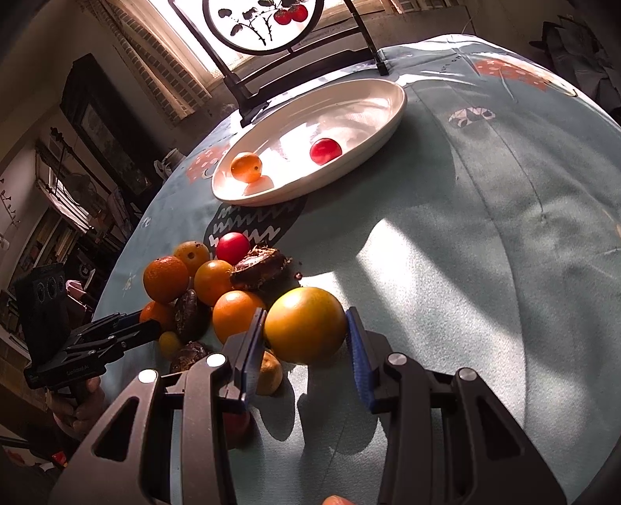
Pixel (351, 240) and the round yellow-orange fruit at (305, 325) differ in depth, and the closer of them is the round yellow-orange fruit at (305, 325).
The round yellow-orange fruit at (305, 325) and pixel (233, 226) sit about 18.5 cm from each other.
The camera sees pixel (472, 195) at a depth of 13.1 cm.
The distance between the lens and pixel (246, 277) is 15.0 cm.
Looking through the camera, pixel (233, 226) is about 25.5 cm away.
